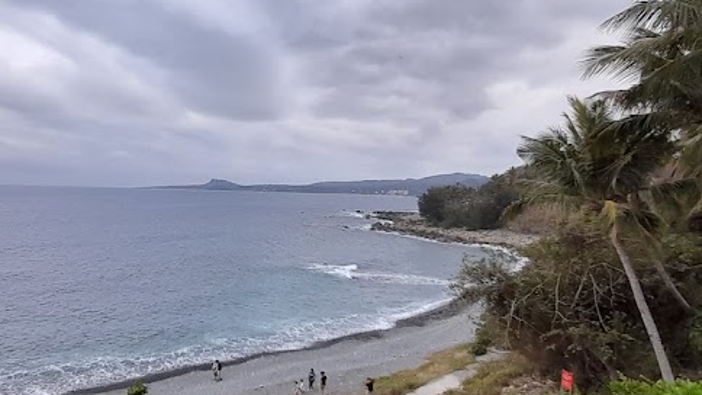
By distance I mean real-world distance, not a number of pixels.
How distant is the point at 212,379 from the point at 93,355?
280 inches

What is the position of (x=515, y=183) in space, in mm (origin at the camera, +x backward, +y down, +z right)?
(-16176, -260, 4111)

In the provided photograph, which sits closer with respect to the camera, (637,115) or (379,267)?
(637,115)

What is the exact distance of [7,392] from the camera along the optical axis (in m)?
21.7

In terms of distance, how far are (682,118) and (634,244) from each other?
535 centimetres

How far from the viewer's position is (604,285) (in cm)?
1657

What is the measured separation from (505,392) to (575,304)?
3.30m

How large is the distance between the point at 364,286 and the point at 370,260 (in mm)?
15841

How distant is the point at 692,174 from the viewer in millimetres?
12272

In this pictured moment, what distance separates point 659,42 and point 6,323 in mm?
33731

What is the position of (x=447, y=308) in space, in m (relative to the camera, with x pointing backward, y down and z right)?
(-41.16, 7.83, 6.25)

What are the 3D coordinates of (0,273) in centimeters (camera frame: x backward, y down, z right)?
(-4548, 648, -2986)

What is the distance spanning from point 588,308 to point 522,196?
3.89m

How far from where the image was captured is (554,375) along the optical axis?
17541 mm

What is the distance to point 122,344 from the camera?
97.2 feet

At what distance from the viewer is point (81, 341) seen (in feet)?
95.8

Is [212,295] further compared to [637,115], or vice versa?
[212,295]

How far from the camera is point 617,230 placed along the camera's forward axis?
13548mm

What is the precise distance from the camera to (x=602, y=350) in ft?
51.2

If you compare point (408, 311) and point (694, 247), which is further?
point (408, 311)

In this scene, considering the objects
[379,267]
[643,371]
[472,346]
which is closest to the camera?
[643,371]

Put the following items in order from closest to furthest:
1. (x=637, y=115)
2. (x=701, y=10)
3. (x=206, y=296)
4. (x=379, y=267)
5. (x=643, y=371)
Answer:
(x=701, y=10)
(x=637, y=115)
(x=643, y=371)
(x=206, y=296)
(x=379, y=267)

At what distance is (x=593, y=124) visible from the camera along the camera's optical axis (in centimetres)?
1382
